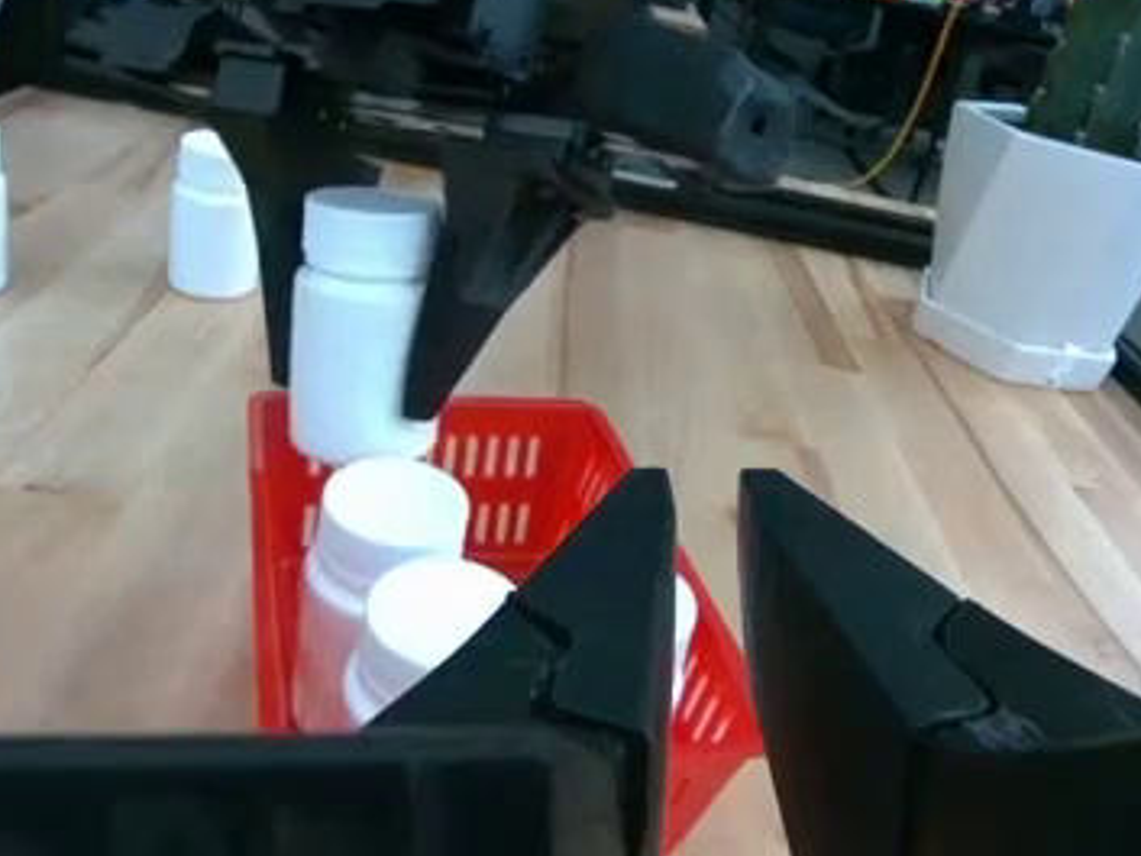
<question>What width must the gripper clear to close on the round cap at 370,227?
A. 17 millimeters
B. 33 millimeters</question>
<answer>B.</answer>
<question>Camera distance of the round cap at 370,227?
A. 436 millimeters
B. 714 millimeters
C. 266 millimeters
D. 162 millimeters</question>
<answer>C.</answer>
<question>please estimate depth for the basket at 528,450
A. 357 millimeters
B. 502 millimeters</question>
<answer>A.</answer>
